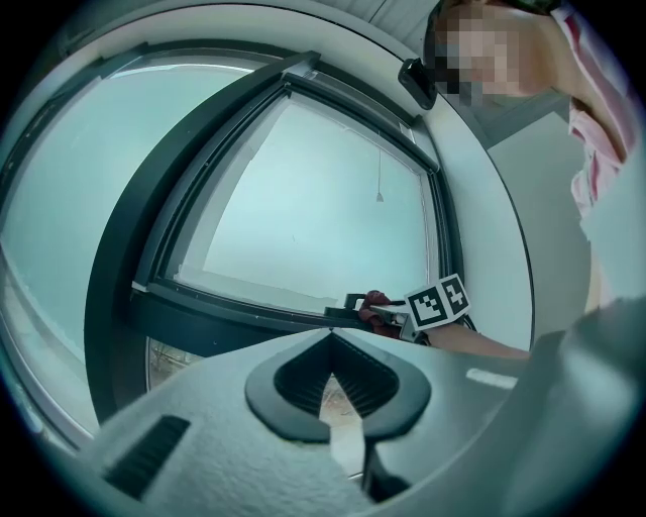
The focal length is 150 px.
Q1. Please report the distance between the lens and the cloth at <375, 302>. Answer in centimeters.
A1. 33.4 cm.

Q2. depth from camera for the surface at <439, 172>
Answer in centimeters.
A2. 63.1 cm.

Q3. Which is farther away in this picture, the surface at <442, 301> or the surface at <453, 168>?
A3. The surface at <453, 168>.

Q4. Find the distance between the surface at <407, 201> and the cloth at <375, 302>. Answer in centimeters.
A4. 48.9 cm.

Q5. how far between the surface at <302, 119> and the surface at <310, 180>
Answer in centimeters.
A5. 30.3 cm.

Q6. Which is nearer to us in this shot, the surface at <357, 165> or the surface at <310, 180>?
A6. The surface at <310, 180>.

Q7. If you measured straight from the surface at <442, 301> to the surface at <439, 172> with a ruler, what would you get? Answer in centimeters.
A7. 80.2 cm.

